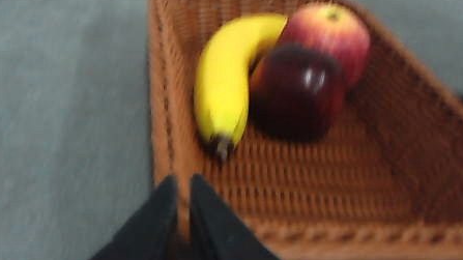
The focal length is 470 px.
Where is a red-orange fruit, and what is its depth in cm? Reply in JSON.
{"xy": [326, 34], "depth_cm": 35.1}
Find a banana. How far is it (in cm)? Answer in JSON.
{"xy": [227, 81], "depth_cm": 32.3}
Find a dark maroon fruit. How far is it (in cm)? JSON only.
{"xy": [299, 91], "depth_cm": 31.0}
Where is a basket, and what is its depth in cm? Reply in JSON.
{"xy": [383, 242], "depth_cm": 20.2}
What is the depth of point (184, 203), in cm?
20.0
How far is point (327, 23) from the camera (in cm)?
35.7
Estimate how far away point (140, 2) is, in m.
0.554
